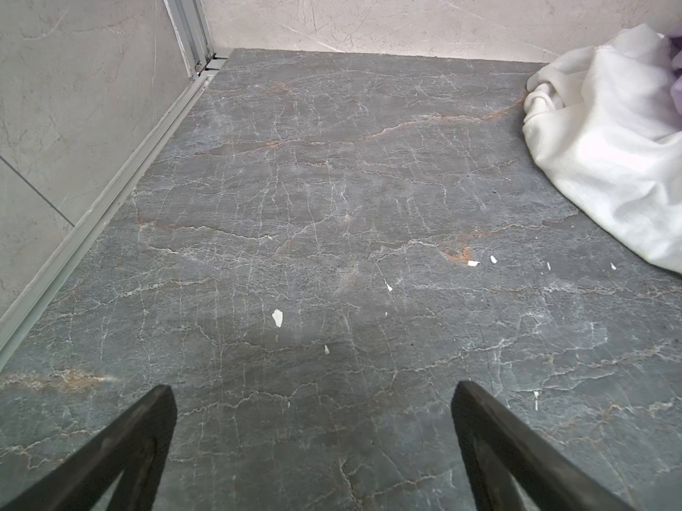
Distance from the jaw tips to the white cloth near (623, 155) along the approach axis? 13.2 centimetres
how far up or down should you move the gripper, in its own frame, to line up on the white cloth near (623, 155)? Up by 5.1 centimetres
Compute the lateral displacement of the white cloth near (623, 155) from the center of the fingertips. Right by 20.9 centimetres
